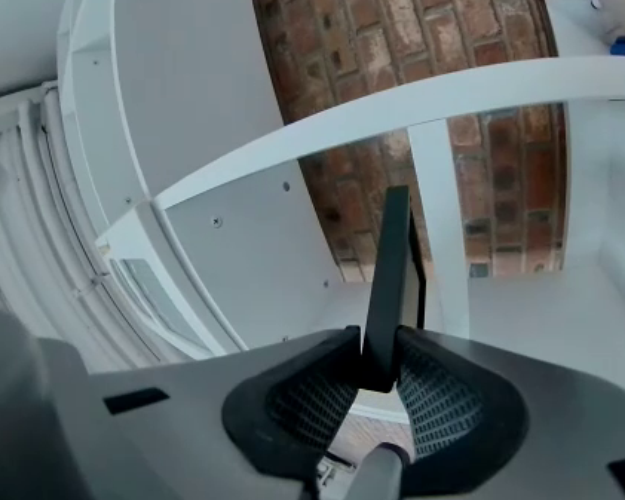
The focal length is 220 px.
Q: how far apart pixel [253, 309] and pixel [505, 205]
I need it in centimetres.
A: 42.2 centimetres.
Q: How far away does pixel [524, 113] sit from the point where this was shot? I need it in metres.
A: 0.194 metres.
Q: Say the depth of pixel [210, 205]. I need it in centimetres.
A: 24.6 centimetres.
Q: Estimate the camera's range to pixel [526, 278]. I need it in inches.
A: 9.8 inches.
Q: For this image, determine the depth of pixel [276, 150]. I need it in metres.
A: 0.104 metres.
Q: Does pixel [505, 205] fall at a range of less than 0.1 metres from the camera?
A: No.
